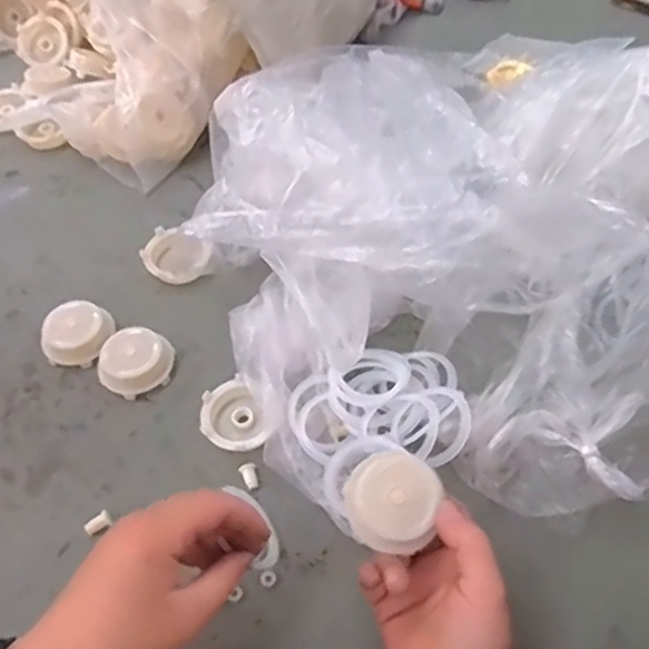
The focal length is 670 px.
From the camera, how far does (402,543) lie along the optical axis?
34.9 cm

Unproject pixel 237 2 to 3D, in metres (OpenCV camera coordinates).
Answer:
(-0.073, -0.271, 0.579)

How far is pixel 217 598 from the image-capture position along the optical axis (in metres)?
0.329

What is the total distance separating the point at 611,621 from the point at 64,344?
408mm

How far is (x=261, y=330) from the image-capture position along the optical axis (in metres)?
0.466

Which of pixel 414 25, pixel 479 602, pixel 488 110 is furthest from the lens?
pixel 414 25

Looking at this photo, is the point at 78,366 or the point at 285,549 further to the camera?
the point at 78,366

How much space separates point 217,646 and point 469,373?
0.810 ft

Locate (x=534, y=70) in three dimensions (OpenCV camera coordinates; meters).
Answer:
(0.168, -0.202, 0.539)

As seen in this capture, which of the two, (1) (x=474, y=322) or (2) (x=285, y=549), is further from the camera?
(1) (x=474, y=322)

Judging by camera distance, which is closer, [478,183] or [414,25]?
[478,183]

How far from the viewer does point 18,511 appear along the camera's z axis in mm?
444

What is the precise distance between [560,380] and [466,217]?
4.33 inches

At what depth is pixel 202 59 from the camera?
599 mm

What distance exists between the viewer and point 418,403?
43.7 centimetres

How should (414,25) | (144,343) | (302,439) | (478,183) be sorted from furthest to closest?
(414,25) > (144,343) > (302,439) > (478,183)

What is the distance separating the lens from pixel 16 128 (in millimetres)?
664

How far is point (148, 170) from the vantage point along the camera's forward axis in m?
0.625

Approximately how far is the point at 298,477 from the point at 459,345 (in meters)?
0.156

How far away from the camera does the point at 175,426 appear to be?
0.472 meters

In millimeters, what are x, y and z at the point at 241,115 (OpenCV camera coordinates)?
(-56, -140, 457)

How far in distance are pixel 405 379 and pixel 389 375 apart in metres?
0.018

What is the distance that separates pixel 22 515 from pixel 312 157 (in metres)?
0.300
